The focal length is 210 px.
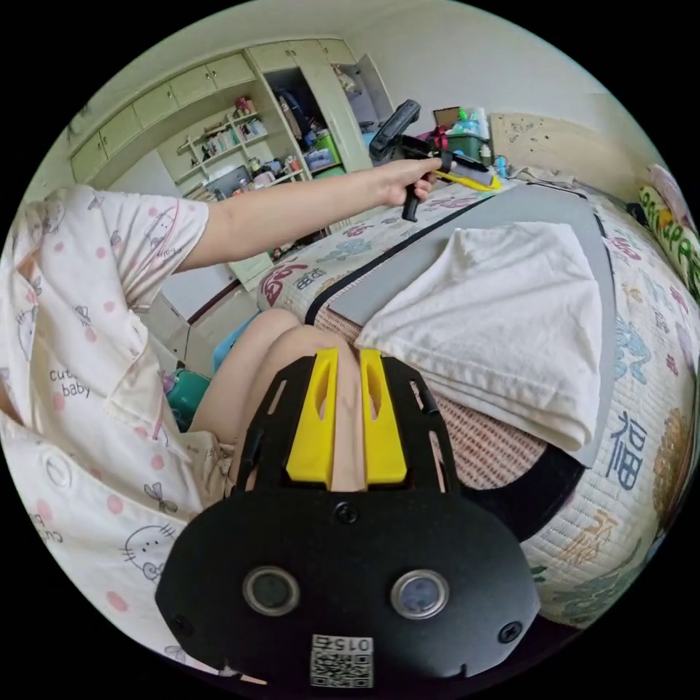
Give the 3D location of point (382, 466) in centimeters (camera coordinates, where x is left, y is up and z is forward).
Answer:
(-1.0, -3.5, 6.2)

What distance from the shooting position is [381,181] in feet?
0.744

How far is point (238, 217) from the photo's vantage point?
7.62 inches

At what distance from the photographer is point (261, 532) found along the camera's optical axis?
0.126 feet

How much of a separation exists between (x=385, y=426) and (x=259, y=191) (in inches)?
11.74

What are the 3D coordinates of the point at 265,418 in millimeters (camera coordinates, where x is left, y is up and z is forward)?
(35, -24, 77)

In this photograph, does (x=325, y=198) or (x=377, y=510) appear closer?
(x=377, y=510)

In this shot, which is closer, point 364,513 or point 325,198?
point 364,513

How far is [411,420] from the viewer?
3.01 inches

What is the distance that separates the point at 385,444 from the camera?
0.069 meters

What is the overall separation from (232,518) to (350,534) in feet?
0.105

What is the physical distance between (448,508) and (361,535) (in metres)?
0.024

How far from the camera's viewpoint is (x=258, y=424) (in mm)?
75

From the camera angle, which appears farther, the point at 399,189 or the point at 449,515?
the point at 399,189

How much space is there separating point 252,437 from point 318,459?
27mm

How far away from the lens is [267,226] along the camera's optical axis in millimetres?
215

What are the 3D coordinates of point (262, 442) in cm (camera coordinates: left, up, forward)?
(3.3, -3.1, 6.9)

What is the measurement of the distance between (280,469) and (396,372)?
68mm

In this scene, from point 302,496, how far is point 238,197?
31.0 centimetres

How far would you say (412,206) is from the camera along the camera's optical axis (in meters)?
0.268

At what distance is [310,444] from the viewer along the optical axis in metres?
0.069
